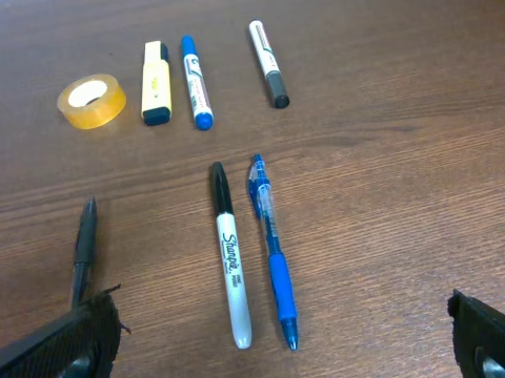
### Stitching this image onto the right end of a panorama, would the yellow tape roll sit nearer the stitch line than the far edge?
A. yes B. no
A

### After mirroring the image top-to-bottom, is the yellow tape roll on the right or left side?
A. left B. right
A

